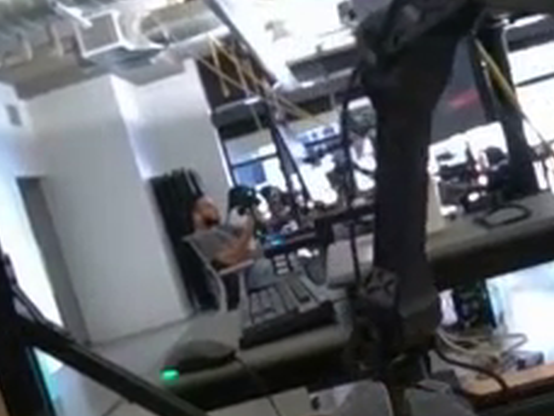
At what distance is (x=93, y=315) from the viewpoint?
17.680 feet

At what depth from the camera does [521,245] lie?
109.9 centimetres

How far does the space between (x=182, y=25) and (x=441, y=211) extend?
4.42m

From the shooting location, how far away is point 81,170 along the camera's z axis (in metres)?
5.44

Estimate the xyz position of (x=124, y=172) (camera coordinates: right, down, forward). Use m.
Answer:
(-1.023, -0.227, 5.446)

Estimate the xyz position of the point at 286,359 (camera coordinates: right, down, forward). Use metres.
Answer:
(0.014, 0.207, 1.059)

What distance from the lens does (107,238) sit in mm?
5425

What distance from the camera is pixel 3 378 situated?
2.517 feet

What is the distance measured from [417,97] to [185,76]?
4.94 meters

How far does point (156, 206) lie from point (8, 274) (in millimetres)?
4692

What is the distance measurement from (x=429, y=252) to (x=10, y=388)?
59.8cm

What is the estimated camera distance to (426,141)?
0.69m

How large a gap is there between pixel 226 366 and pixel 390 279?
0.43 m

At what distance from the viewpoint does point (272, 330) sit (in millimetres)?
1166

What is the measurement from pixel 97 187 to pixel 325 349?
15.002 ft

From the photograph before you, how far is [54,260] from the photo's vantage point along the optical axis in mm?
5403

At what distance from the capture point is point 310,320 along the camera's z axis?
1161mm

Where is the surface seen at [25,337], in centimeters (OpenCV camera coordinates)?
(-24.2, 12.6, 76.6)
